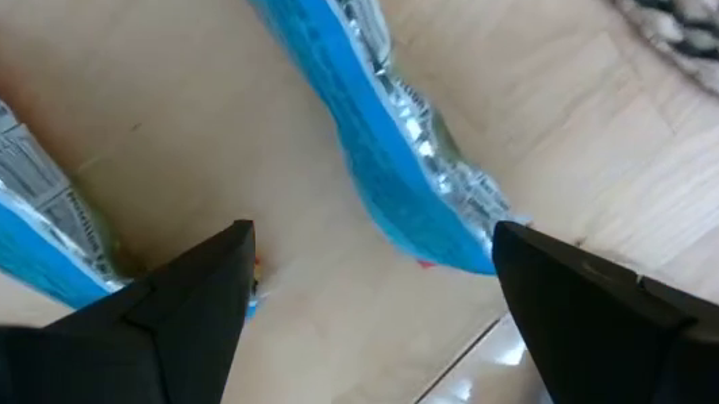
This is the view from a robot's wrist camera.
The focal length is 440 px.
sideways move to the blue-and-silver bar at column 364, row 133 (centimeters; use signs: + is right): -0.3
